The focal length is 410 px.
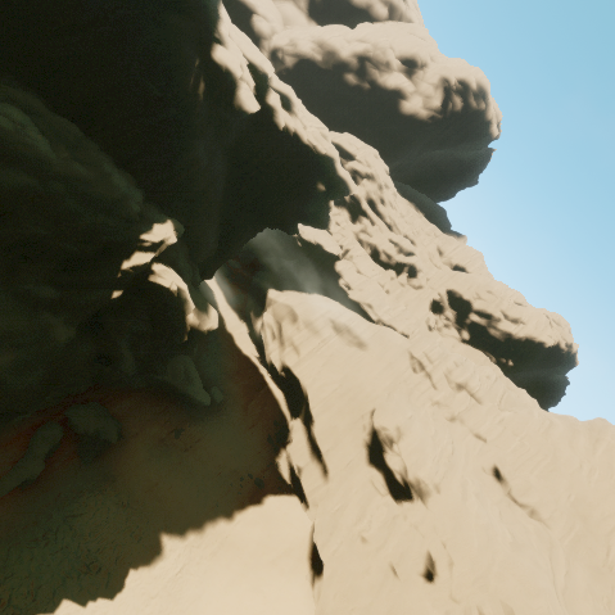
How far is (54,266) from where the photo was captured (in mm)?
15013

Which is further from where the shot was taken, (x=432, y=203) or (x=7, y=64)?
(x=432, y=203)

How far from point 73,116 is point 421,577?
104 ft

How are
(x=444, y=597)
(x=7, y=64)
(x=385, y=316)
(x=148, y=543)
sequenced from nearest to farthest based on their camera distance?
(x=7, y=64), (x=148, y=543), (x=444, y=597), (x=385, y=316)

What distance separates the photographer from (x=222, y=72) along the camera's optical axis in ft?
69.9

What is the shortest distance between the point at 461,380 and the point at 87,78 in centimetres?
3676

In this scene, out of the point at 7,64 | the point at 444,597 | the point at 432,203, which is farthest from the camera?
the point at 432,203

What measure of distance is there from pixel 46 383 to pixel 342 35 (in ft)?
251

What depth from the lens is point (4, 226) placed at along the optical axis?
13.4m

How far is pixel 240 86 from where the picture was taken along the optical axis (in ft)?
74.3

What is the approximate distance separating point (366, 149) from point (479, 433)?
137 ft

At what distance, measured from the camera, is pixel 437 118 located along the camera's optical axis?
71798 mm

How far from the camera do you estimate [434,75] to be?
2833 inches

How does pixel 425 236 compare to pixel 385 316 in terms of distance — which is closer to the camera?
pixel 385 316

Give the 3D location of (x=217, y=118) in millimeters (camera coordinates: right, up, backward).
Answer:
(-5331, 11192, -23238)

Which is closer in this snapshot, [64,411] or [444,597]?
[64,411]

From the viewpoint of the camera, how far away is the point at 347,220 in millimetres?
55090

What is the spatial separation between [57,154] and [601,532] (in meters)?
38.5

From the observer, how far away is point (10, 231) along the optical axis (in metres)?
13.5

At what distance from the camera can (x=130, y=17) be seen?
18.0m

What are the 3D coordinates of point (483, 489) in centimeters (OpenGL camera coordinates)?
(1233, -1279, -3117)

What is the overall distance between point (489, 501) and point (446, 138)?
67948mm

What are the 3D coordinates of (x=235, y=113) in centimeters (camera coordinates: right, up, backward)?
(-420, 1131, -2292)
